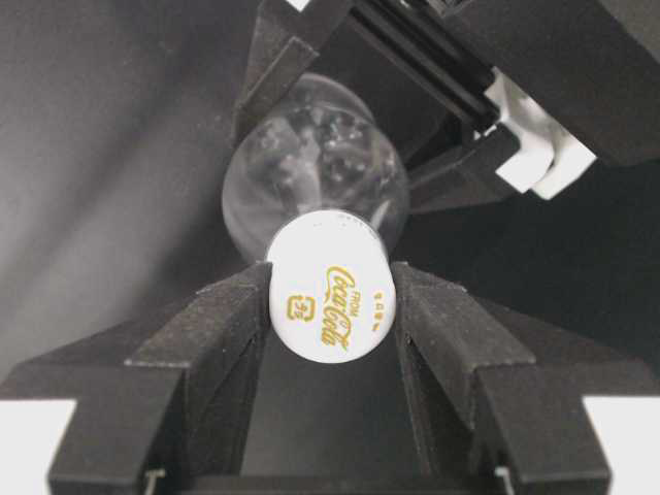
Operator: i need the depth for the dark table at pixel (94, 155)
In mm, please. Answer in a sentence.
Robot: The dark table at pixel (94, 155) sits about 342 millimeters away.
Operator: In this image, which is closer: the spot at pixel (164, 353) or the spot at pixel (296, 153)? Answer in a sentence.
Robot: It's the spot at pixel (164, 353).
Operator: Checking: how far is the bottle cap from my camera right now? In mm, please. Answer in a sentence.
Robot: The camera is 155 millimeters from the bottle cap.
Operator: Which one is closer up, the spot at pixel (131, 401) or the spot at pixel (276, 97)? Tell me briefly.
Robot: Closer: the spot at pixel (131, 401)
